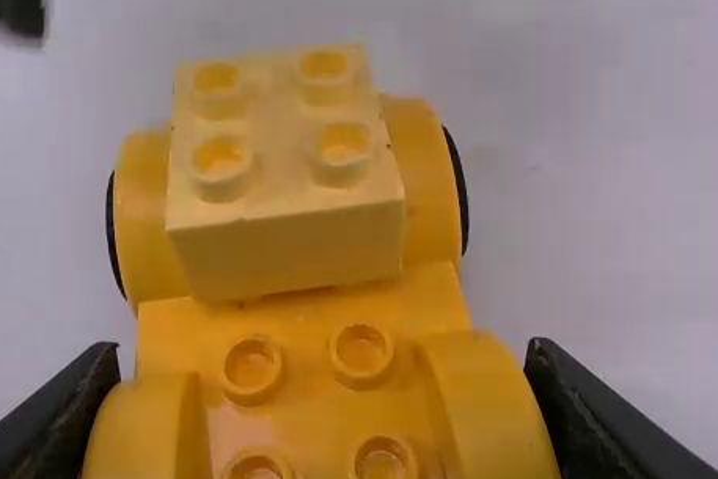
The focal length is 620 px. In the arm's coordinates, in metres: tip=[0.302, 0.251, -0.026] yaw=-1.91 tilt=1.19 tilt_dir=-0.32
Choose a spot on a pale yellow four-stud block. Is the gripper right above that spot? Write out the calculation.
Pale yellow four-stud block: at (286, 241)
Going straight down, the gripper lands at: (328, 377)
Error right in the picture: about -0.005 m
Error up in the picture: about 0.011 m
Picture right, in the arm's axes = (cos(yaw), sin(yaw)) = (cos(-1.91), sin(-1.91)) = (-0.333, -0.943)
Picture up, in the arm's axes = (-sin(yaw), cos(yaw)) = (0.943, -0.333)
Move = error right * picture right + error up * picture up = -0.005 * (-0.333, -0.943) + 0.011 * (0.943, -0.333) = (0.012, 0.001) m
New position = tip + move = (0.302, 0.251) + (0.012, 0.001) = (0.314, 0.252) m
Distance to move = sqrt(0.012^2 + 0.001^2) = 0.012 m
Lined up (within 0.02 m)? 0.012 < 0.02, so yes
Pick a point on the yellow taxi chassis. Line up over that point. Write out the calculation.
Yellow taxi chassis: at (299, 318)
Going straight down, the gripper lands at: (328, 377)
Error right in the picture: about -0.005 m
Error up in the picture: about 0.007 m
Picture right, in the arm's axes = (cos(yaw), sin(yaw)) = (cos(-1.91), sin(-1.91)) = (-0.333, -0.943)
Picture up, in the arm's axes = (-sin(yaw), cos(yaw)) = (0.943, -0.333)
Move = error right * picture right + error up * picture up = -0.005 * (-0.333, -0.943) + 0.007 * (0.943, -0.333) = (0.008, 0.002) m
New position = tip + move = (0.302, 0.251) + (0.008, 0.002) = (0.310, 0.253) m
Distance to move = sqrt(0.008^2 + 0.002^2) = 0.008 m
Lined up already (within 0.02 m)? 0.008 < 0.02, so yes
